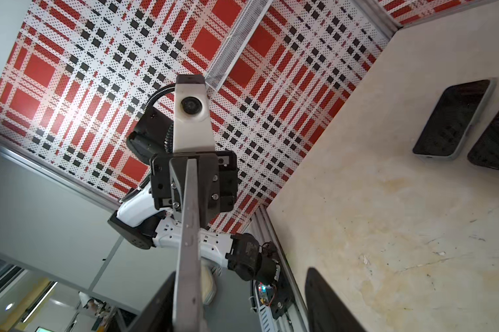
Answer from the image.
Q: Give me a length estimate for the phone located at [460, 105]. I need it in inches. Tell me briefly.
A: About 6in.
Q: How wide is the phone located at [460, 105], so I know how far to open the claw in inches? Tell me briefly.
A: 3in or so.
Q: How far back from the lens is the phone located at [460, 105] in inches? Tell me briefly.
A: Maybe 16in.
